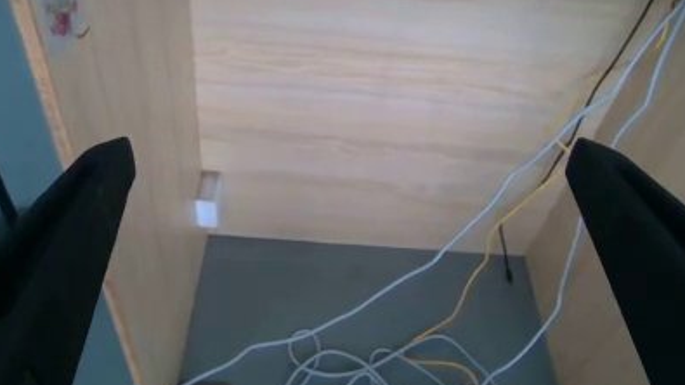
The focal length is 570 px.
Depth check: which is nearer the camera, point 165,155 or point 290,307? Point 165,155
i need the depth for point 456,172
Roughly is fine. 118 cm
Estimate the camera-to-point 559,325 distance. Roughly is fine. 119 cm
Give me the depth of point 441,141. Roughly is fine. 111 cm
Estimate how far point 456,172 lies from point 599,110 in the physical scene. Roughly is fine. 28 cm
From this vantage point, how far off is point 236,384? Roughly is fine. 111 cm
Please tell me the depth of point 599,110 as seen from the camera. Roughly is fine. 105 cm
